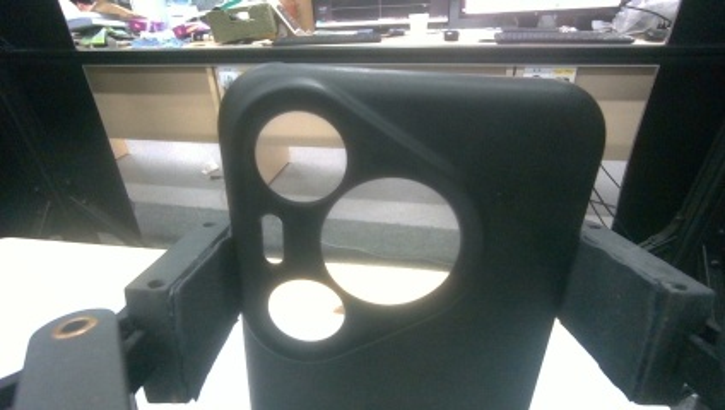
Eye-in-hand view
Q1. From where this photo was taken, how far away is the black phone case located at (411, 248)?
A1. ~157.3cm

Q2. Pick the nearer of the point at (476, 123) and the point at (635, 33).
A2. The point at (476, 123)

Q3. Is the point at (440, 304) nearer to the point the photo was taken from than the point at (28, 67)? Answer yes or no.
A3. Yes

